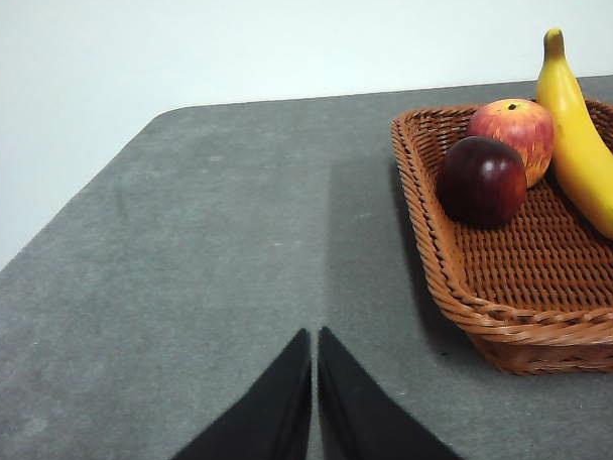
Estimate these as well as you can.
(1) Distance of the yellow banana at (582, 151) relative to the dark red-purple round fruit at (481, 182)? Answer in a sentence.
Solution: The distance separating the dark red-purple round fruit at (481, 182) and the yellow banana at (582, 151) is roughly 9.4 cm.
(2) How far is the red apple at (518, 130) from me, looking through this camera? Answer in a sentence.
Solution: The camera is separated from the red apple at (518, 130) by 34.9 cm.
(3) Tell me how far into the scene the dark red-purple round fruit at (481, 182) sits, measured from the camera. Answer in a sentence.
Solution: From where the picture was taken, the dark red-purple round fruit at (481, 182) is about 32.1 cm away.
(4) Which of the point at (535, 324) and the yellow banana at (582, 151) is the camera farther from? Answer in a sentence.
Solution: Of the two, the point at (535, 324) and the yellow banana at (582, 151), the farther is the yellow banana at (582, 151).
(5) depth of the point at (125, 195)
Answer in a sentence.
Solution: The distance between the lens and the point at (125, 195) is 48.0 cm.
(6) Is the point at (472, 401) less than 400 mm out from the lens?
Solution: yep
